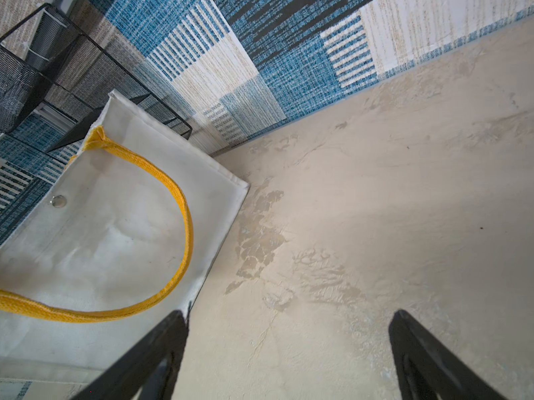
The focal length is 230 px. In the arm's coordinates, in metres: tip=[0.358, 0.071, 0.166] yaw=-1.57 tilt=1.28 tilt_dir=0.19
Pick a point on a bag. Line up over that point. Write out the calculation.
Bag: pixel (111, 225)
Spot straight below the gripper: (386, 376)
Gap right in the picture ~ -0.272 m
Gap up in the picture ~ 0.150 m
Picture right, in the arm's axes = (cos(yaw), sin(yaw)) = (cos(-1.57), sin(-1.57)) = (0.001, -1.000)
Picture up, in the arm's axes = (-sin(yaw), cos(yaw)) = (1.000, 0.001)
Move = gap right * picture right + gap up * picture up = -0.272 * (0.001, -1.000) + 0.150 * (1.000, 0.001) = (0.150, 0.272) m
New position = tip + move = (0.358, 0.071) + (0.150, 0.272) = (0.508, 0.343) m
Length of the move = sqrt(0.150**2 + 0.272**2) = 0.311 m
Lined up before moving (within 0.02 m)? 0.311 >= 0.02, so no
